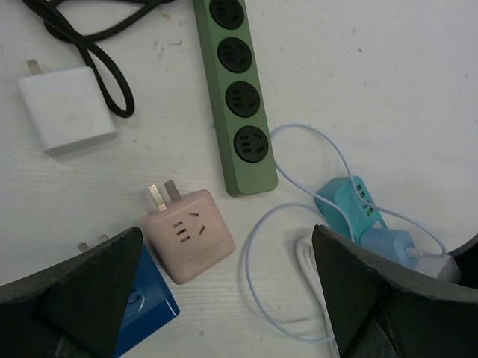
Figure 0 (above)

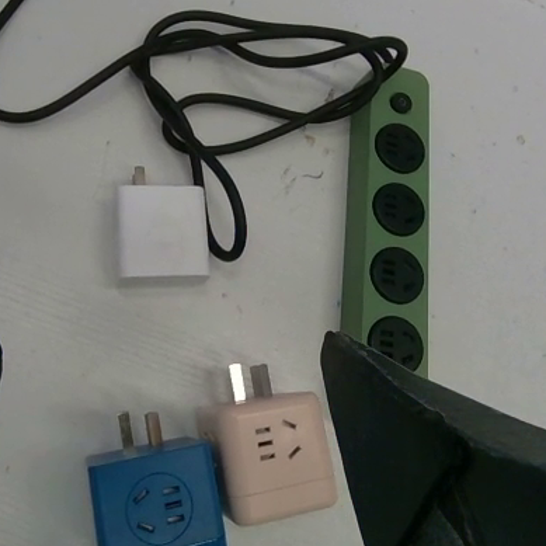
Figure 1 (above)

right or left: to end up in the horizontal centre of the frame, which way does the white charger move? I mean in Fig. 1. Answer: right
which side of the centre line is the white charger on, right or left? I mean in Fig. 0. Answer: left
